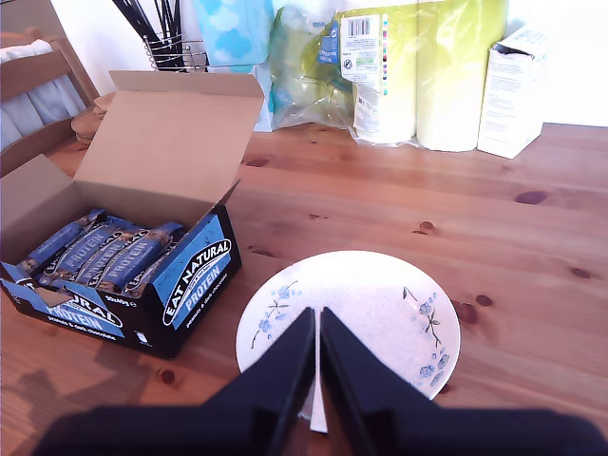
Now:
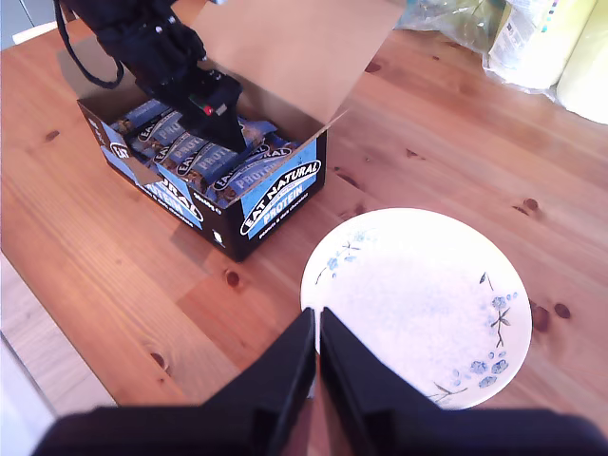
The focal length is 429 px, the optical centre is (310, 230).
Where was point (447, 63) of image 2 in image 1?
[324, 143]
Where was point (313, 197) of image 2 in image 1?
[235, 276]
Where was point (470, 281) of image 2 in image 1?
[395, 300]
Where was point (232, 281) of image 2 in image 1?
[167, 379]
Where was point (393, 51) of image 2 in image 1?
[277, 146]
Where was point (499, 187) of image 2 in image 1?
[396, 220]
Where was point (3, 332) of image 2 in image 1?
out of view
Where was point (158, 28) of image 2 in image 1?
moved
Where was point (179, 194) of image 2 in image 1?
[92, 306]
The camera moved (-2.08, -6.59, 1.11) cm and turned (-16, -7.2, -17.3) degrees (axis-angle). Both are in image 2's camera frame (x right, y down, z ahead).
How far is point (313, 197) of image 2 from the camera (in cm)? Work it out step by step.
Same point in image 1: (235, 276)
Lens distortion: small
Corrected for the turn = (235, 276) rotated by (16, 7.2, 17.3) degrees = (296, 141)
Parallax in y = 141 − 197 = -56 px
Pixels from centre = 141 − 230 = -89 px
Depth = (focal length × move down − pixels from centre × move ahead) ÷ parallax = (429 × (-6.59) − (-89) × 1.11) ÷ (-56) = (-2827.11 − (-98.79)) ÷ (-56) = -2728.32 ÷ (-56) = 48.7 cm
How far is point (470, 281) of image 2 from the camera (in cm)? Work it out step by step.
Same point in image 1: (395, 300)
Lens distortion: small
Corrected for the turn = (395, 300) rotated by (16, 7.2, 17.3) degrees = (443, 212)
Parallax in y = 212 − 281 = -69 px
Pixels from centre = 212 − 230 = -18 px
Depth = (focal length × move down − pixels from centre × move ahead) ÷ parallax = (429 × (-6.59) − (-18) × 1.11) ÷ (-69) = (-2827.11 − (-19.98)) ÷ (-69) = -2807.13 ÷ (-69) = 40.7 cm
